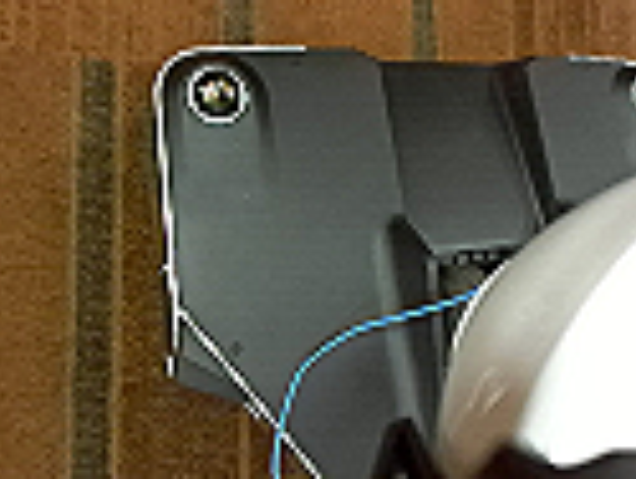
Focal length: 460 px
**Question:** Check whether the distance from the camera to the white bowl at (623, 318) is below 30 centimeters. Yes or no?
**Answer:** yes

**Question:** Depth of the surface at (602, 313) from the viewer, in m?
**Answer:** about 0.105 meters

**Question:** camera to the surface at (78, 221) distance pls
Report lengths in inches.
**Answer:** about 26.6 inches

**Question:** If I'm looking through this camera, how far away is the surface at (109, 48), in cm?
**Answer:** about 68.9 centimeters

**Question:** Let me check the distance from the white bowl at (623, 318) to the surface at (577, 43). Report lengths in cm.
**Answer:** about 100.4 centimeters

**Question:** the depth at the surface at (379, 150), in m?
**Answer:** about 0.469 meters

